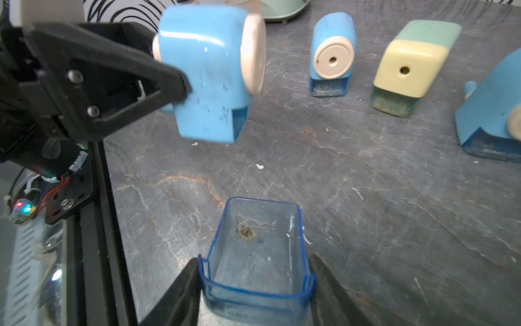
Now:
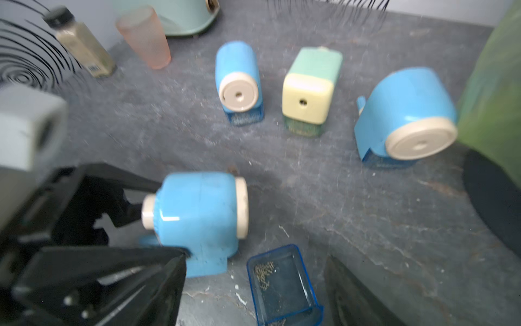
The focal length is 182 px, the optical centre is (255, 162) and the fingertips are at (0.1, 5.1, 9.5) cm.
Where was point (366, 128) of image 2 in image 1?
[478, 107]
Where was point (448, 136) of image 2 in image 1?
out of view
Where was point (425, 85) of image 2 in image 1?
out of view
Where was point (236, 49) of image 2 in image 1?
[339, 17]
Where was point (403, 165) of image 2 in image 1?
[520, 158]
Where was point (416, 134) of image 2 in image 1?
out of view
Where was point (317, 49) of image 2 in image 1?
[430, 21]
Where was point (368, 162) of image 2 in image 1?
[470, 147]
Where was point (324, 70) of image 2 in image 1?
[438, 37]
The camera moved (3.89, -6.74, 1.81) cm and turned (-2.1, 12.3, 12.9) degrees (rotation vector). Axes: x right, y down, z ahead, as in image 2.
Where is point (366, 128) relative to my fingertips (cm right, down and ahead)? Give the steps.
Match in image 1: (478, 107)
Lens distortion: small
With the camera's turn undone = (478, 107) rotated by (2.1, -12.3, -12.9) degrees = (388, 75)
Shift in y = 75 − 128 = -53 px
Pixels from centre = 75 − 162 = -87 px
Depth = (focal length × move down − pixels from centre × move ahead) ÷ shift = (182 × (-6.74) − (-87) × 1.81) ÷ (-53) = (-1226.68 − (-157.47)) ÷ (-53) = -1069.21 ÷ (-53) = 20.2 cm
Right of the camera ≈ 12.4 cm
Down from the camera ≈ -3.5 cm
Offset = (right, down, depth) − fingertips = (12.4, -3.5, 20.2) − (0.1, 5.1, 9.5) = (12.3, -8.6, 10.7) cm
Between the fingers? no
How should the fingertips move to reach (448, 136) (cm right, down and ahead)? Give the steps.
Match in image 1: out of view, so can't triangulate
Estimated depth ≈ 15.0 cm
Right of the camera ≈ 16.0 cm
Down from the camera ≈ -2.0 cm
Offset = (right, down, depth) − fingertips = (16.0, -2.0, 15.0) − (0.1, 5.1, 9.5) = (15.9, -7.1, 5.5) cm
Between the fingers? no
